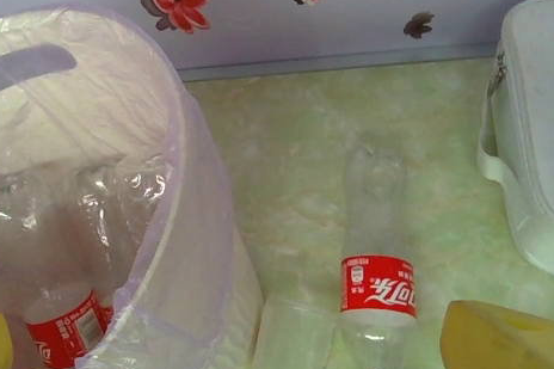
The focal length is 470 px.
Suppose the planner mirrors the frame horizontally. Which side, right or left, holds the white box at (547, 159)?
Left

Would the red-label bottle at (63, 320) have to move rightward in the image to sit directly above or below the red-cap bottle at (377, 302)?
Yes

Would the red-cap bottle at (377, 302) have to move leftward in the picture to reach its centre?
Yes

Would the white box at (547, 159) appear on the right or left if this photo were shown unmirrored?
Right

